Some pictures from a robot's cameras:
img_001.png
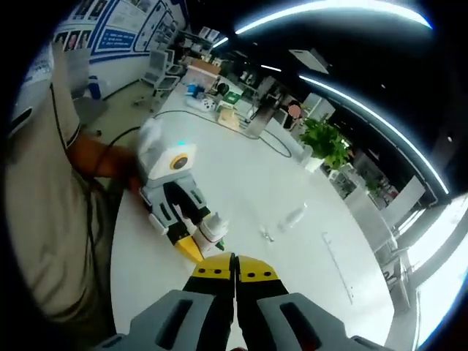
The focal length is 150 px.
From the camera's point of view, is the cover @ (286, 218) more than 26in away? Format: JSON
{"answer": false}

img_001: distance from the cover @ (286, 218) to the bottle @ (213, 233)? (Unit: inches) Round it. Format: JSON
{"answer_in": 7}

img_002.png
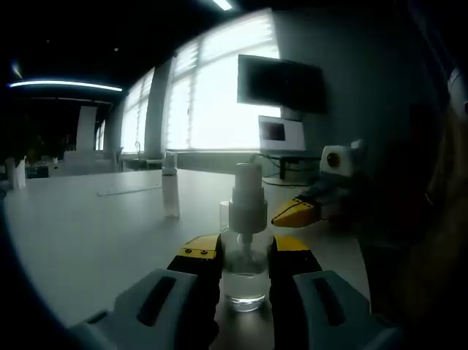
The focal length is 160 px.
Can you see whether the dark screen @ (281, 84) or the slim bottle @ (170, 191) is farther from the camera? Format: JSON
{"answer": "dark screen"}

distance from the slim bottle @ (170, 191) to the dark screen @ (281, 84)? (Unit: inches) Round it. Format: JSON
{"answer_in": 36}

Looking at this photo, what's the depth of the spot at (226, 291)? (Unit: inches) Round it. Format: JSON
{"answer_in": 4}

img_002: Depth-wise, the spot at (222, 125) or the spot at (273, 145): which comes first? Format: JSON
{"answer": "spot at (273, 145)"}

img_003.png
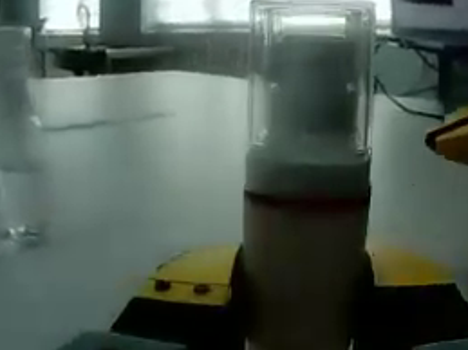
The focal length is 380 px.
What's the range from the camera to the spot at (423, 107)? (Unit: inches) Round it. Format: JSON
{"answer_in": 26}

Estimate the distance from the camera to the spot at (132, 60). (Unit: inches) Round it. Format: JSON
{"answer_in": 76}

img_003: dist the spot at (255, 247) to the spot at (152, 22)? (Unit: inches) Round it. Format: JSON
{"answer_in": 91}

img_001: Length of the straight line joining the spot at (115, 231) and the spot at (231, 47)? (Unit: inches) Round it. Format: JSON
{"answer_in": 234}

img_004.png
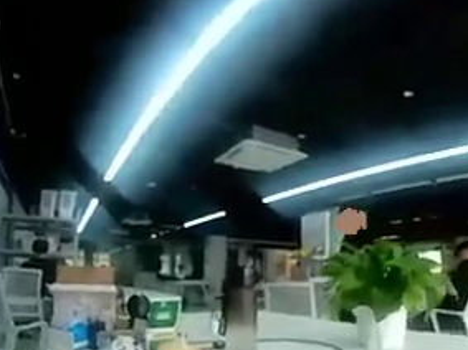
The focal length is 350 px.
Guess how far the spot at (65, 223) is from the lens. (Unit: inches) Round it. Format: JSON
{"answer_in": 186}

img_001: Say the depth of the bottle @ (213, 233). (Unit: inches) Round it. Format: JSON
{"answer_in": 6}

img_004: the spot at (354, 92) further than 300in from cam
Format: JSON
{"answer": false}

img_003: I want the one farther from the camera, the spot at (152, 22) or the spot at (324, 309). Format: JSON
{"answer": "spot at (152, 22)"}

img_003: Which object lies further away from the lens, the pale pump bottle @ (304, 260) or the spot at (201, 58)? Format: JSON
{"answer": "spot at (201, 58)"}

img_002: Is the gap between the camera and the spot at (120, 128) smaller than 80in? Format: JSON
{"answer": false}

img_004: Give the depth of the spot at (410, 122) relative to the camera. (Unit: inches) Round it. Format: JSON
{"answer_in": 135}

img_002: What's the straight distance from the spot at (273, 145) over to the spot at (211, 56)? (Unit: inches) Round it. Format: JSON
{"answer_in": 64}

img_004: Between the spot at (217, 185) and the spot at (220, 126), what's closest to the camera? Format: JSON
{"answer": "spot at (220, 126)"}

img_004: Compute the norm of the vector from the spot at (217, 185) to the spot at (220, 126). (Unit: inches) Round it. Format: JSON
{"answer_in": 67}

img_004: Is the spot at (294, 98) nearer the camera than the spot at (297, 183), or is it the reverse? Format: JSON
{"answer": "spot at (294, 98)"}

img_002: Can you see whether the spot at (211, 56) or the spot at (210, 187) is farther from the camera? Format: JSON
{"answer": "spot at (211, 56)"}

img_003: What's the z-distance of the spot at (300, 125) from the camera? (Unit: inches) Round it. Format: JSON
{"answer_in": 3}

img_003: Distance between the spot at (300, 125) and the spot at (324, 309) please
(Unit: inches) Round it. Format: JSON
{"answer_in": 2}

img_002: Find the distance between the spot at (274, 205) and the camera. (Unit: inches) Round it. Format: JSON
{"answer_in": 14}

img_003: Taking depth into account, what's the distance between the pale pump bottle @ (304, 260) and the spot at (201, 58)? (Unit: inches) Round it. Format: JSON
{"answer_in": 75}

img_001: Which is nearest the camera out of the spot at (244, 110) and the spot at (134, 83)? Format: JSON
{"answer": "spot at (244, 110)"}

